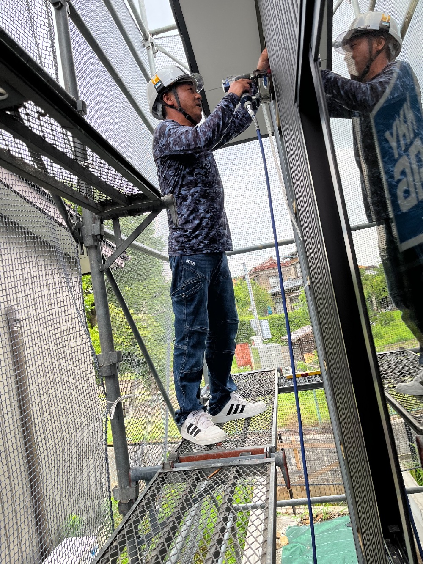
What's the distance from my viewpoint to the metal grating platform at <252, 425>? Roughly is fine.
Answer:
Roughly 8 ft
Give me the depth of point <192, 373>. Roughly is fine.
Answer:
Roughly 7 ft
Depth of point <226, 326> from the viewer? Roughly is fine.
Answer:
Roughly 8 ft
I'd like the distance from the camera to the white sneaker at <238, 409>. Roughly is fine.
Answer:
Roughly 8 ft
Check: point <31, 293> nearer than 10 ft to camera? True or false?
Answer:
True
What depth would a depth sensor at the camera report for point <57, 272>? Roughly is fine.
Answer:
Roughly 6 ft
